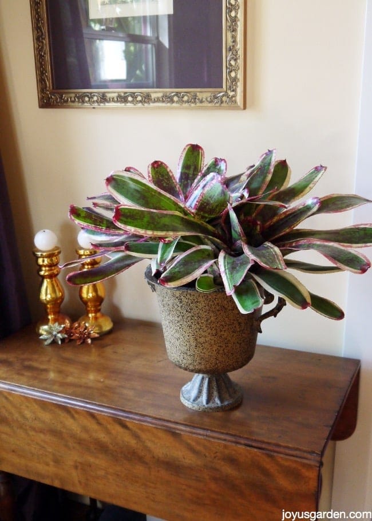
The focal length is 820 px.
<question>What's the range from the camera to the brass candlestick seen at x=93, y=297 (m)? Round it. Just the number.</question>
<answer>1.8</answer>
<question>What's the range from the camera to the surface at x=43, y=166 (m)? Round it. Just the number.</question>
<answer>1.9</answer>
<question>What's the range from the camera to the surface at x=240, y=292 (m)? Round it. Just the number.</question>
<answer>1.3</answer>
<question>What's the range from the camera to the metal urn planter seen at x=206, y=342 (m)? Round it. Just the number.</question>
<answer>1.4</answer>
